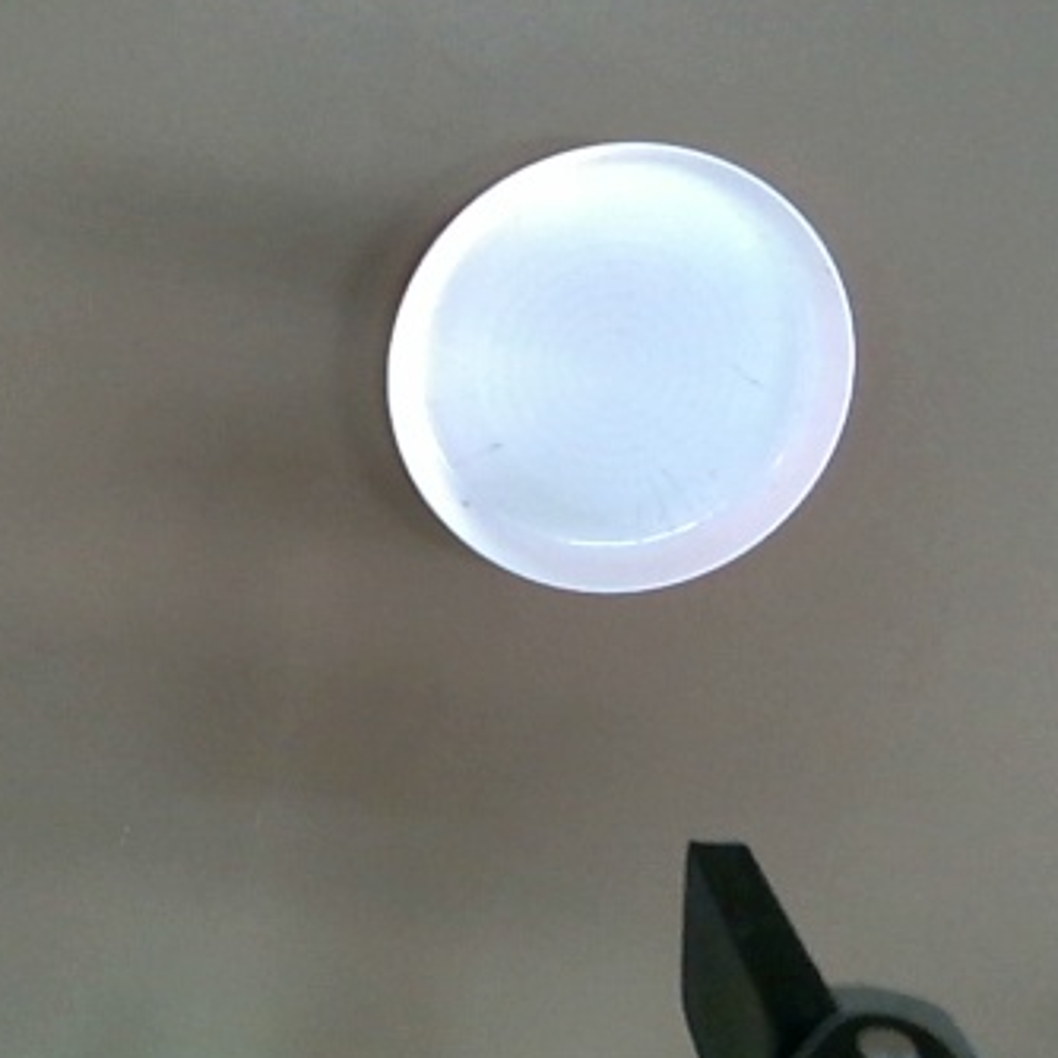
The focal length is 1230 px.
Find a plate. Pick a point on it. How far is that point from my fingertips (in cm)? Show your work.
Where the fingertips would meet: at (335, 869), depth ≈ 16.4 cm
Plate: at (622, 337), depth ≈ 49.3 cm
Ahead = object depth - fingertip depth = 49.3 - 16.4 = 32.9 cm
Right of the fingertips ≈ 9.3 cm
Down from the fingertips ≈ -9.4 cm
Total distance = sqrt(ahead^2 + right^2 + down^2) = sqrt(32.9^2 + 9.3^2 + (-9.4)^2) = 35.5 cm
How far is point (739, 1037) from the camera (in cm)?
12.3
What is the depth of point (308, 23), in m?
0.457
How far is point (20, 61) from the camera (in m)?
0.460
